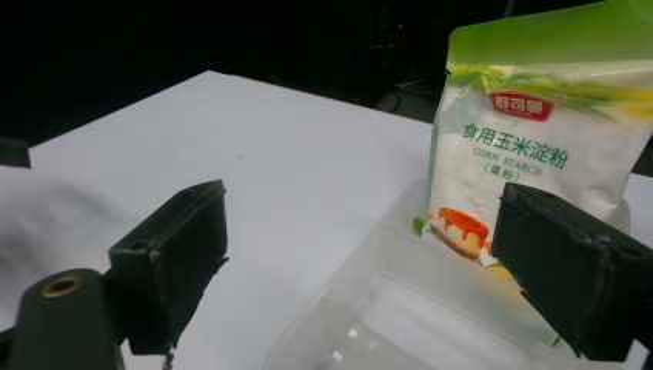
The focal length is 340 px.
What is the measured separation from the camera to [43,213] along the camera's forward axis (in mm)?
386

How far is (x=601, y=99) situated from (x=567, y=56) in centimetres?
3.3

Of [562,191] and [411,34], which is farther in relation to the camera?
[411,34]

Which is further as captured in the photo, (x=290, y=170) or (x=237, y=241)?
(x=290, y=170)

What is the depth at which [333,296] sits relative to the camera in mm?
235

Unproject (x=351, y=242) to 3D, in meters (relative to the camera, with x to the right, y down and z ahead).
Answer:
(0.025, 0.056, 0.323)

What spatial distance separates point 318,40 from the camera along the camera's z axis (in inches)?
62.03

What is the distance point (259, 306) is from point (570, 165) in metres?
0.24

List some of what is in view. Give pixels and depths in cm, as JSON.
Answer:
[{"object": "tub", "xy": [401, 316], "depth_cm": 26.1}]

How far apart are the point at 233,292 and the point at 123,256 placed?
0.805 feet

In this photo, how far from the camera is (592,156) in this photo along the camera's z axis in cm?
18.3

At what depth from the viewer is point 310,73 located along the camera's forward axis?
1632mm

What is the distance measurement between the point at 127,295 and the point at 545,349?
0.830 feet

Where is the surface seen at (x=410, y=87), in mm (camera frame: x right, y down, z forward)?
(525, -605, 2076)

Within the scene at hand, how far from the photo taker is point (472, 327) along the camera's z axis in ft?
0.82

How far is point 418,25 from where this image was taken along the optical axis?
1970 mm

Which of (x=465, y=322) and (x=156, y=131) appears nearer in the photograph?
(x=465, y=322)

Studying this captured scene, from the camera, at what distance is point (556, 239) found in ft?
0.23
